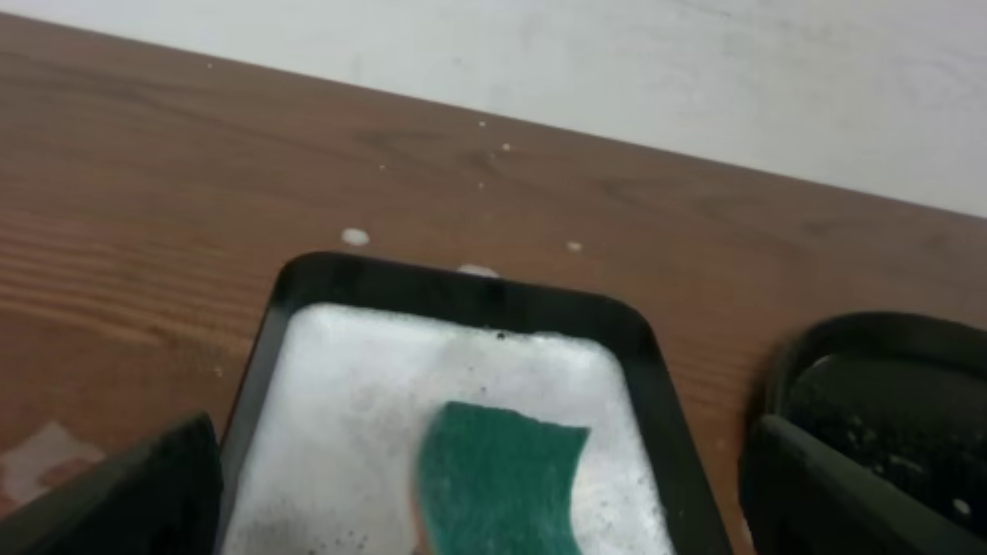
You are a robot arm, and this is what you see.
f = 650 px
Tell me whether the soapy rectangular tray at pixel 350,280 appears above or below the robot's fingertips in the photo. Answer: Above.
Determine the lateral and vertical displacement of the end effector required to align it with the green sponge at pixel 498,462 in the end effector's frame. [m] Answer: Right 0.007 m, down 0.123 m.
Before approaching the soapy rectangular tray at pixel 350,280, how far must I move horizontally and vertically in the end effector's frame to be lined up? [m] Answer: Left 0.067 m, down 0.101 m.
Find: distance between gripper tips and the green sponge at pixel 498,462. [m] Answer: Approximately 0.169 m.
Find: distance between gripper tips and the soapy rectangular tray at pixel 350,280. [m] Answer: Approximately 0.245 m.
